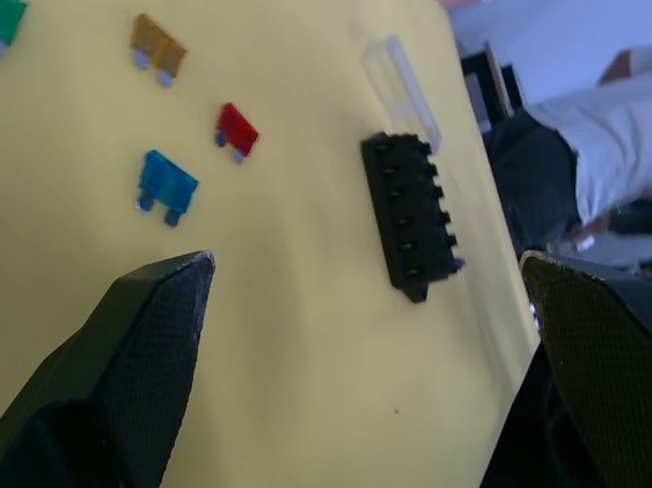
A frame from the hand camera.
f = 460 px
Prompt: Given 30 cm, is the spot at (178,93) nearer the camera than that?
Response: Yes

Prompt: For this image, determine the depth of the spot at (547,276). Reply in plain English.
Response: The image puts the spot at (547,276) at a depth of 9.1 cm.

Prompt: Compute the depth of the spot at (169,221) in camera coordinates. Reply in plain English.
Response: The scene depth at the spot at (169,221) is 13.7 cm.

